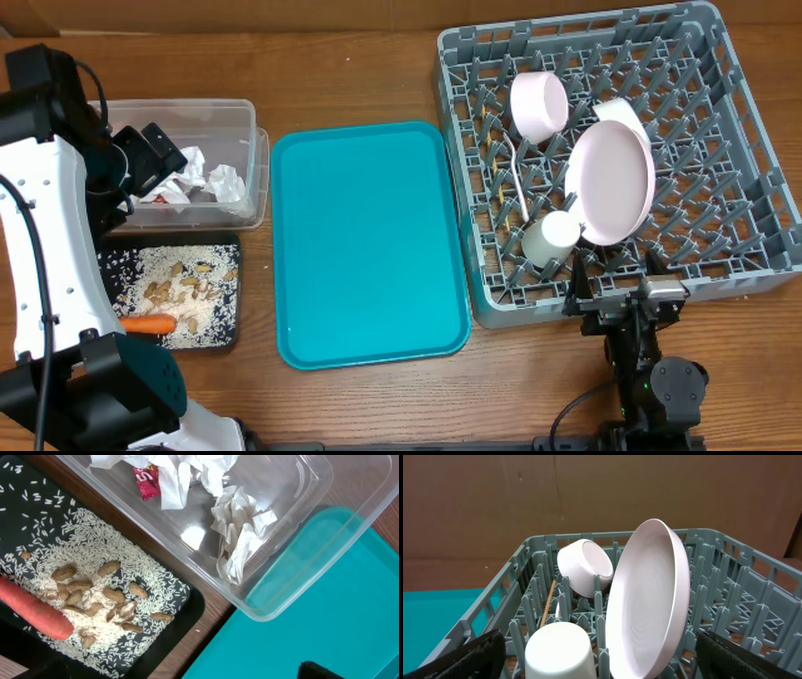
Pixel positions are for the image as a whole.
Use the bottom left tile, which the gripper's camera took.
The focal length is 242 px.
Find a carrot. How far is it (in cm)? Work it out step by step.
Location: (16, 602)
Edges: (10, 607), (23, 589)
Size in pixels = √((23 - 10)² + (607 - 589)²) = 22 px
Real size ≈ 2.3 cm
Depth = focal length × real size / size in pixels = 242 × 2.3 / 22 = 25.3 cm
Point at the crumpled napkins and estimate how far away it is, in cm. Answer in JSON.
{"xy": [243, 518], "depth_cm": 23.2}
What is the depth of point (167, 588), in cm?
29.9
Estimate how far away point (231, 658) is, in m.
0.346
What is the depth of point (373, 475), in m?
0.212
